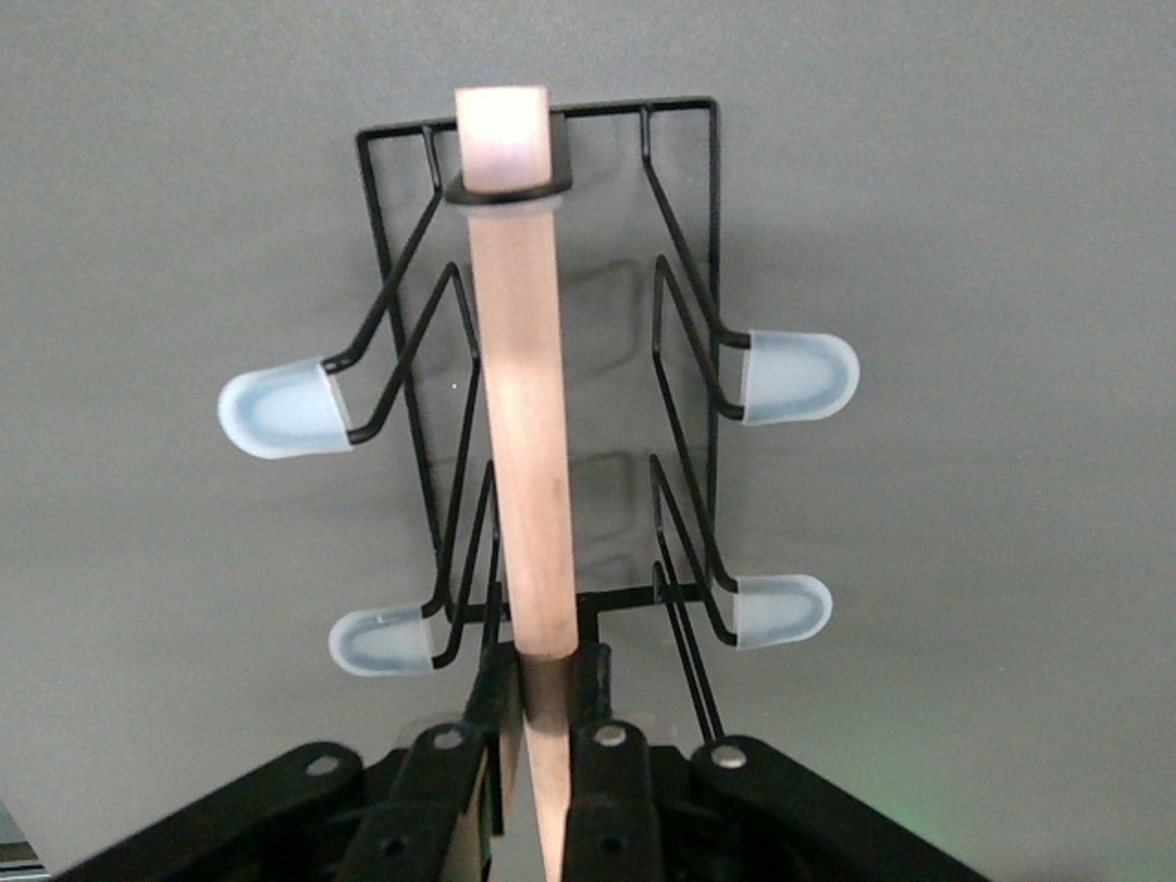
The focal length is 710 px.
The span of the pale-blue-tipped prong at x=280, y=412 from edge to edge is 22 mm.
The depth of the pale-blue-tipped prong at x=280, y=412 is 126 mm.
